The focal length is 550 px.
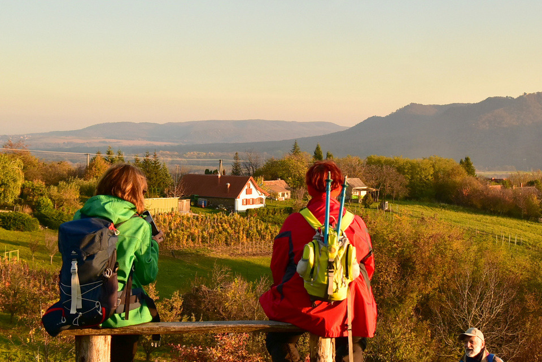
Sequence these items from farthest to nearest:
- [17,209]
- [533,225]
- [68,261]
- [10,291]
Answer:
[533,225] → [17,209] → [10,291] → [68,261]

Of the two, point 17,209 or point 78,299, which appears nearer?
point 78,299

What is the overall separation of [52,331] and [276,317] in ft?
5.68

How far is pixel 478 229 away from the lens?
192 feet

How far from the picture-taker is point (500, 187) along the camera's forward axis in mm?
79106

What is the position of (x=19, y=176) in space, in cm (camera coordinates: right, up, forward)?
(-2174, 41, 4812)

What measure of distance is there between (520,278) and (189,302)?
20069 millimetres

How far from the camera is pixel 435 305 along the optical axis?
32.1 meters

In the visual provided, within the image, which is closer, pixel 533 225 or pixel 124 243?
pixel 124 243

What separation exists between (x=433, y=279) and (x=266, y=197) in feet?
140

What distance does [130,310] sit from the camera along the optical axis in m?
4.49

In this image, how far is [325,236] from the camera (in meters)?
4.25

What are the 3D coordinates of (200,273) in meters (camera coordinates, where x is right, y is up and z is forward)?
(-4.73, -6.21, 37.73)

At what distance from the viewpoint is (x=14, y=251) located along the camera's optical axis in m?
36.3

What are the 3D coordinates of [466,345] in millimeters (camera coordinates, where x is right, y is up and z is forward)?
(2482, -2086, 7143)

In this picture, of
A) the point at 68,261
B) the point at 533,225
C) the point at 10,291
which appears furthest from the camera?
the point at 533,225

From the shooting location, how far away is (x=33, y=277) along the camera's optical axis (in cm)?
2869

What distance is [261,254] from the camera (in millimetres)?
44627

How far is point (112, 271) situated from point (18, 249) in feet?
117

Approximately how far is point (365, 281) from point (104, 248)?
83.8 inches

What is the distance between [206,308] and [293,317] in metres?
22.3

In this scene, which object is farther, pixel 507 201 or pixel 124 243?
pixel 507 201

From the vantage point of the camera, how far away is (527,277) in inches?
1349
